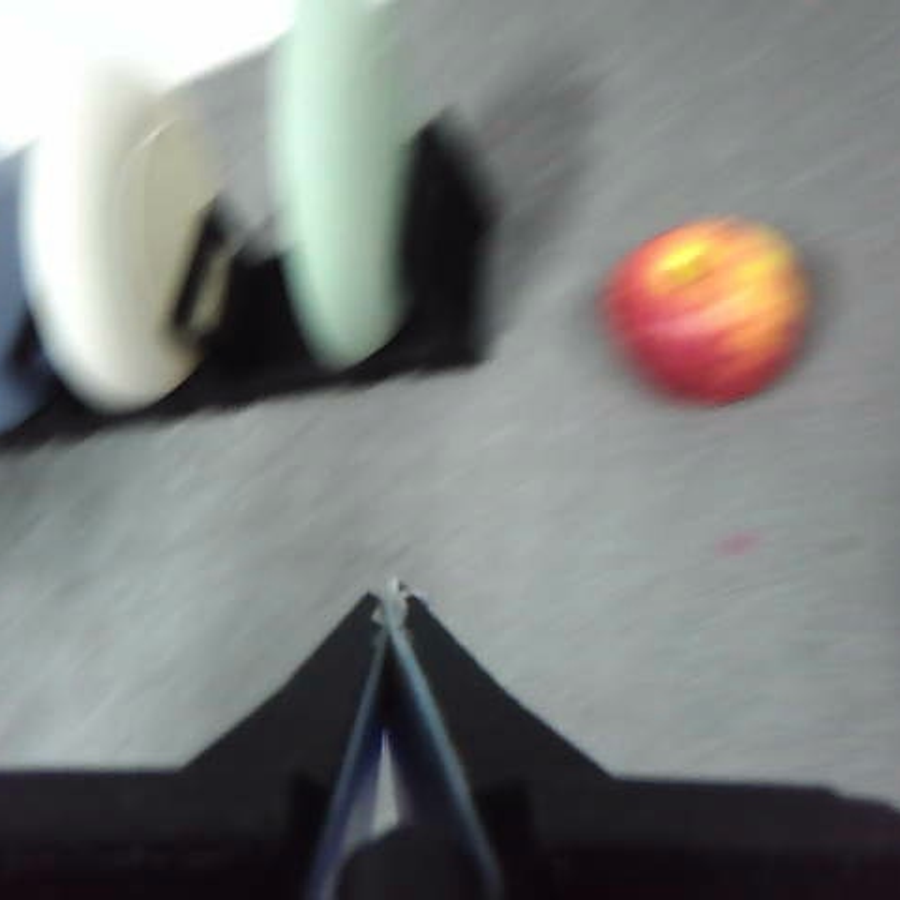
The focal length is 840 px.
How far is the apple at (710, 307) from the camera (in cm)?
35.7
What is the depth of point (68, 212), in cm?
40.7
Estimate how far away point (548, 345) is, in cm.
44.2
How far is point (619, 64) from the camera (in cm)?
52.7
